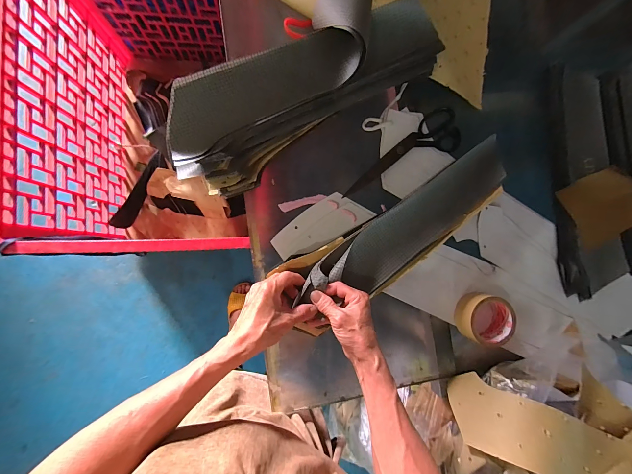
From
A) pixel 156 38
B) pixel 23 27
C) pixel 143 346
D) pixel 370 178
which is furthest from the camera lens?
pixel 143 346

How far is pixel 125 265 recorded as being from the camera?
3.402 ft

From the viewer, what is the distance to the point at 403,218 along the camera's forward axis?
0.469 meters

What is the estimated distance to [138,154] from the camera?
102.2cm

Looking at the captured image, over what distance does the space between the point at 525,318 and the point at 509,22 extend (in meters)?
1.964

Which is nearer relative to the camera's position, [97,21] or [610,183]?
[610,183]

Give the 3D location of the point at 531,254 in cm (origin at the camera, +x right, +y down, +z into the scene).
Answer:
(44.0, 3.7, 56.0)

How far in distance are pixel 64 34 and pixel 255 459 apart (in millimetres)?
1086

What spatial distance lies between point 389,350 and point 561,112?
593 millimetres

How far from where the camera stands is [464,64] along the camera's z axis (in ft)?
1.847

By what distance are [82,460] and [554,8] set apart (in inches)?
87.58

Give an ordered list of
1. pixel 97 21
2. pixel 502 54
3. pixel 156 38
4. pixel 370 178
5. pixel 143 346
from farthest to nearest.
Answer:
pixel 502 54
pixel 143 346
pixel 156 38
pixel 97 21
pixel 370 178

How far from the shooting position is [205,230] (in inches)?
39.47

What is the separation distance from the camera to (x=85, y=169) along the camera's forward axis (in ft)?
2.700

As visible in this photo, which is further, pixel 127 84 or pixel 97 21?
pixel 127 84

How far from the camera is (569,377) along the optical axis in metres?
0.499

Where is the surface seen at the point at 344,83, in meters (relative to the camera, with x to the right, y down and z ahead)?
(0.045, -0.244, 0.437)

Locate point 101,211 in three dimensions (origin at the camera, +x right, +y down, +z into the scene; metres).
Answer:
(-0.695, -0.082, 0.888)

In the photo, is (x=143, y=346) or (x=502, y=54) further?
(x=502, y=54)

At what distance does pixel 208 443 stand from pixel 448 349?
445mm

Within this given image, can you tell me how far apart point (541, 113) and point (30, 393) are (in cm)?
176.8

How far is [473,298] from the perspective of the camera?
51.3cm

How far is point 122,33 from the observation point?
92.2cm
